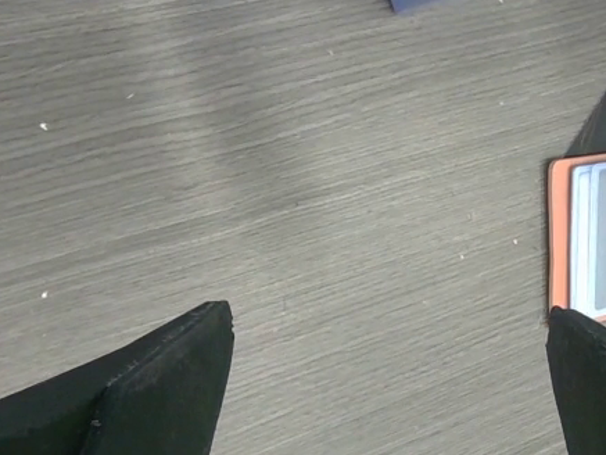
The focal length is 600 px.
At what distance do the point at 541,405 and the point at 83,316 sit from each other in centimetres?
26.5

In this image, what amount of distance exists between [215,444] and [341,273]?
0.108m

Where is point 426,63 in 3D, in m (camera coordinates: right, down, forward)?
(0.063, -0.084, 0.301)

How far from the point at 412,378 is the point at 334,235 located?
96mm

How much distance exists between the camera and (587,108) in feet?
1.066

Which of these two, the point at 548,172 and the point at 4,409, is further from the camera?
the point at 548,172

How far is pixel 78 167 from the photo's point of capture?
0.276 meters

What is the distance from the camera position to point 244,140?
289mm

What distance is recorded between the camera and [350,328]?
1.042 feet

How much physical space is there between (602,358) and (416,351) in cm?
23.4

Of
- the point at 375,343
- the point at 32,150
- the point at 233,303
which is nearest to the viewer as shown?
the point at 32,150

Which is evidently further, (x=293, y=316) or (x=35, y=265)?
(x=293, y=316)

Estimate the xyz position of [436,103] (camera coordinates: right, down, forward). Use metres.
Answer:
(0.069, -0.064, 0.305)

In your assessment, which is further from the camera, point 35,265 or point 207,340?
point 35,265

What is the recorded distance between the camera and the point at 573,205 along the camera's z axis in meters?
0.325

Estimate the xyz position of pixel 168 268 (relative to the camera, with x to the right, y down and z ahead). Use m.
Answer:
(-0.061, 0.019, 0.292)

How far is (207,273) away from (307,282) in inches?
1.93

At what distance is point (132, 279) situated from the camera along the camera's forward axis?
11.40 inches

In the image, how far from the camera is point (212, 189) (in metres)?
0.290

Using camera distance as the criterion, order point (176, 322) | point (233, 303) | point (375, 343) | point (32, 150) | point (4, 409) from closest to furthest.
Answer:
point (4, 409) → point (176, 322) → point (32, 150) → point (233, 303) → point (375, 343)

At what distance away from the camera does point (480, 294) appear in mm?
331

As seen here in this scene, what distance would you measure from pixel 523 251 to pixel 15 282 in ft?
0.839

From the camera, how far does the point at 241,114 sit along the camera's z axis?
0.287 meters
